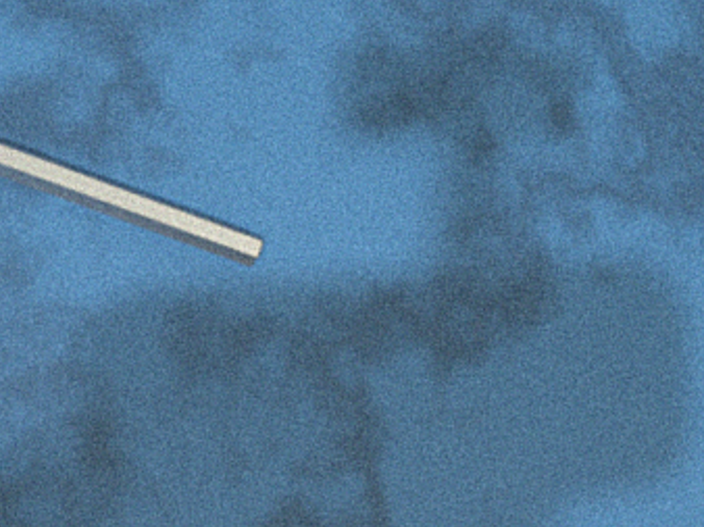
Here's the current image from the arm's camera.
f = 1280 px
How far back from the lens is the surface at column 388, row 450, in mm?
360
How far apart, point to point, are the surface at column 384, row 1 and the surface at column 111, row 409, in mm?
146
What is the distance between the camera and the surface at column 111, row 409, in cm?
33.0
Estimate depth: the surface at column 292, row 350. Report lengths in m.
0.353
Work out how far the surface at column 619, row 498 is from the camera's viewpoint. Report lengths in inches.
15.2
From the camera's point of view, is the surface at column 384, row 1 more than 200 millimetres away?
Yes
